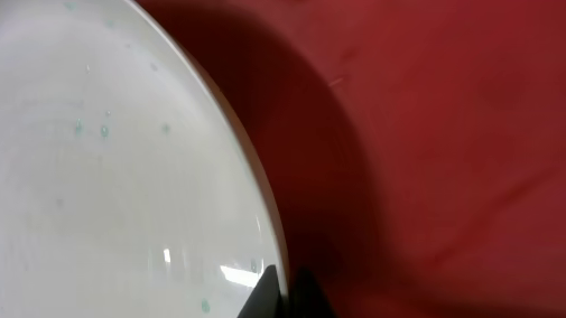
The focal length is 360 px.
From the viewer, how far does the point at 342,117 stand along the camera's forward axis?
99 mm

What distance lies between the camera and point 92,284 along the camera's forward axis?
13.7cm

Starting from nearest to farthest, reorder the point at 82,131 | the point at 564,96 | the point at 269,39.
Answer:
the point at 564,96, the point at 269,39, the point at 82,131

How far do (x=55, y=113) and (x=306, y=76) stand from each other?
0.092m

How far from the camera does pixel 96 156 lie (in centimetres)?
12.6

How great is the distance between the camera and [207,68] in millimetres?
112

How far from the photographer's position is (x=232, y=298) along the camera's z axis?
0.113 m

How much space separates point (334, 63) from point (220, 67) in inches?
1.40

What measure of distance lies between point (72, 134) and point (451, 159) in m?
0.123

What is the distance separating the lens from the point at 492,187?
88 millimetres

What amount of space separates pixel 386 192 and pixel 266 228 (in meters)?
0.035

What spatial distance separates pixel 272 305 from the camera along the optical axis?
7.1 centimetres

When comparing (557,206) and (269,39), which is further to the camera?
(269,39)

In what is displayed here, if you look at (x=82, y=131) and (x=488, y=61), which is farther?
(x=82, y=131)

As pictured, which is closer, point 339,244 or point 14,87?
point 339,244

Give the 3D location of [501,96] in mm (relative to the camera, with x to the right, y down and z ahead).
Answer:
(52, -15, 85)

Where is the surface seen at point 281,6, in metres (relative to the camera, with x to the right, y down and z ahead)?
(0.000, -0.043, 0.101)

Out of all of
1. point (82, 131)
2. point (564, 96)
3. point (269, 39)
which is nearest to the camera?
point (564, 96)

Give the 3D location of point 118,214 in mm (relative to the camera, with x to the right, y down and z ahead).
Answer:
(-57, 19, 127)

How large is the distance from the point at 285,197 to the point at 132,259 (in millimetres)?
61

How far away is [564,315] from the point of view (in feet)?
0.283

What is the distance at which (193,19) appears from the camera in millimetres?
112
